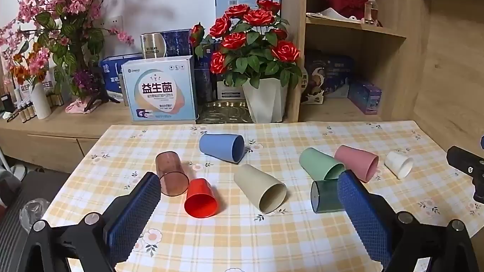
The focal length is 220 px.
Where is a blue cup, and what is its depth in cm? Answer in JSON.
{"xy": [222, 147], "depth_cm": 52.7}
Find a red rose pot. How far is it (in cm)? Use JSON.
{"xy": [265, 101], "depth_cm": 71.7}
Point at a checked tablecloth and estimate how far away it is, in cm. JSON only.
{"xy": [249, 247], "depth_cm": 33.1}
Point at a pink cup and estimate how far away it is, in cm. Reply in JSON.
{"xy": [356, 162], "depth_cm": 46.2}
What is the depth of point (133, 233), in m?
0.07
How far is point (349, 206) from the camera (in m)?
0.10
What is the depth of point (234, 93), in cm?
97.3
